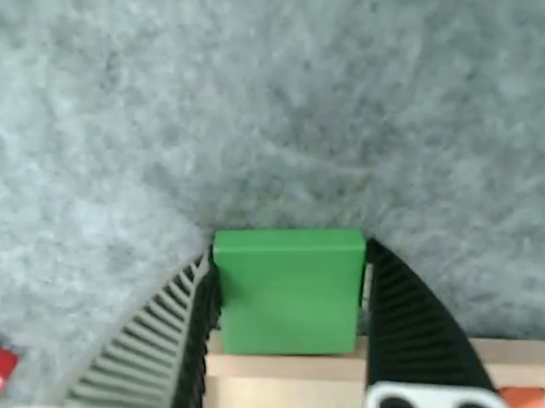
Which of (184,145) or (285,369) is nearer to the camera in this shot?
(184,145)

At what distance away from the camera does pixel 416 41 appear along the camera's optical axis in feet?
0.298

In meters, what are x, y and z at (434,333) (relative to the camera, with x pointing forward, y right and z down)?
(0.090, 0.032, 0.026)

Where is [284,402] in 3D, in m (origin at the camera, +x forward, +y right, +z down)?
(0.151, 0.004, 0.065)

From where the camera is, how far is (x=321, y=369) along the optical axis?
0.130m

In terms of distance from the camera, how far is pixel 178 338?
0.091 meters

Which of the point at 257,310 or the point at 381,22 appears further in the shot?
the point at 257,310

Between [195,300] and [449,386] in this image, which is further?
[195,300]

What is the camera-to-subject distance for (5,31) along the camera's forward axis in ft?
0.301

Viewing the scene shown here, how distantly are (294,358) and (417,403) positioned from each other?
6.0 centimetres

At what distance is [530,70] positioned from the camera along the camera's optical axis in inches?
3.68

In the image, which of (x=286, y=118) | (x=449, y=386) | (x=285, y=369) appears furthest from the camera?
(x=285, y=369)

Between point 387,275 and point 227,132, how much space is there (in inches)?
1.96

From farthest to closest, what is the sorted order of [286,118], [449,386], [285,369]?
[285,369] → [286,118] → [449,386]

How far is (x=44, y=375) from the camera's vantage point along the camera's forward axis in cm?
14.6

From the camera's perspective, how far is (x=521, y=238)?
0.115 m

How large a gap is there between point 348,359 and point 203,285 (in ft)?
0.168

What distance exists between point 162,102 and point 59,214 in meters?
0.041

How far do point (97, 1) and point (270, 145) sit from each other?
4.4 centimetres

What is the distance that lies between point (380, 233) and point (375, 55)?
45 millimetres

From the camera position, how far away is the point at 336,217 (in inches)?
4.46

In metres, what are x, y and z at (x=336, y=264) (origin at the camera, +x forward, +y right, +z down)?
(0.111, 0.015, 0.015)

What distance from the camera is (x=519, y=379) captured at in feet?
0.433
